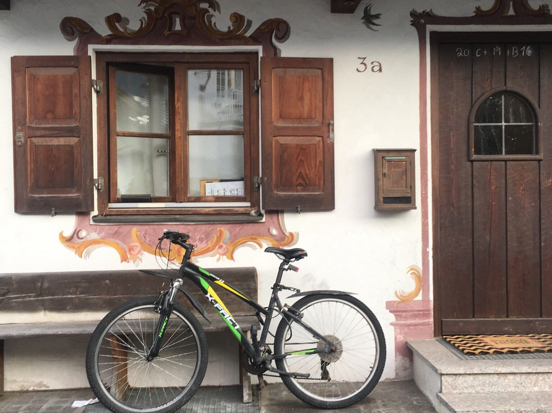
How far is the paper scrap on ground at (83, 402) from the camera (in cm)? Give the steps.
Endpoints: (71, 405), (98, 401)
Physical size ≈ 19.2 cm
Apparent size = sqrt((98 - 71)^2 + (405 - 401)^2) = 27 px
Focal length ≈ 520 px
Depth = focal length * physical size / apparent size = 520 * 19.2 / 27 = 369.8 cm
